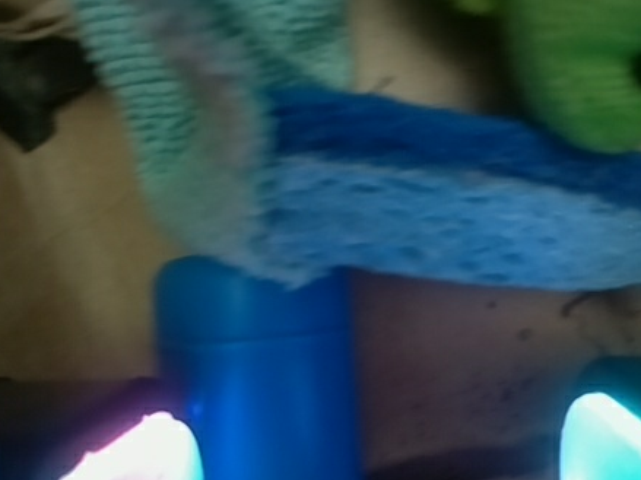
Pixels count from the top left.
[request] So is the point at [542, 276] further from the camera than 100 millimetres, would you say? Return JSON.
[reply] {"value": false}
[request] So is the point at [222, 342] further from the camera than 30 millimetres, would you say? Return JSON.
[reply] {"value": true}
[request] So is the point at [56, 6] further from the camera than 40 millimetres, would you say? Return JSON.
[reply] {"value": true}
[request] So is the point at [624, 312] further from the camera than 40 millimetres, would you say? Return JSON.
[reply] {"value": true}
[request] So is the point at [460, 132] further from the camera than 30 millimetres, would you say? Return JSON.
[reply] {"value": true}
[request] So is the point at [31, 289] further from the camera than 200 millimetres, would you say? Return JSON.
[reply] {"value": false}
